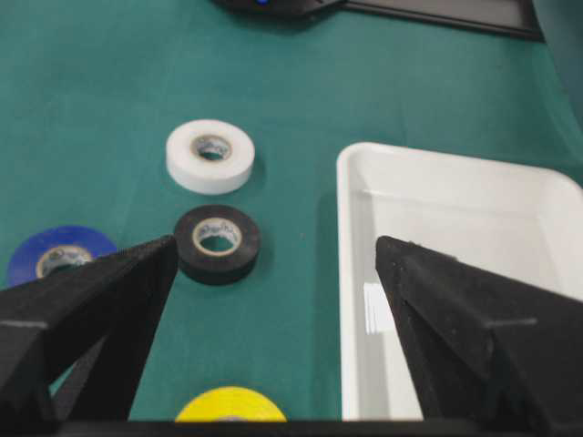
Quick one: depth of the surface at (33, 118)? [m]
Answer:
~0.508 m.
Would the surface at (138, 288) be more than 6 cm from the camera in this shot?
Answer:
Yes.
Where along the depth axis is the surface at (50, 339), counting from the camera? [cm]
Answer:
~8.8 cm.
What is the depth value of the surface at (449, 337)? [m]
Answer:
~0.103 m.
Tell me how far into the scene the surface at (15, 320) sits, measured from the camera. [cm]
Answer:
~9.1 cm.
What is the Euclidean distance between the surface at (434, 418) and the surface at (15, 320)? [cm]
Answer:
~7.7 cm.
